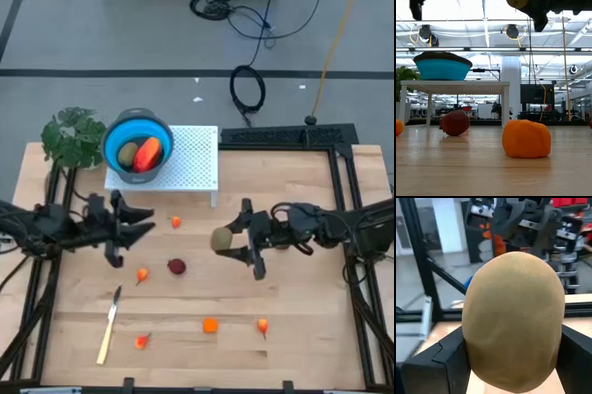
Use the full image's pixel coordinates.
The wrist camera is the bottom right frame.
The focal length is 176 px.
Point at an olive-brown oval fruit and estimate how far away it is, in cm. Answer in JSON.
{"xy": [514, 311], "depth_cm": 6.7}
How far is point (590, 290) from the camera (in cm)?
273.2
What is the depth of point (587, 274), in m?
3.386
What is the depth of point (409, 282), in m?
3.743
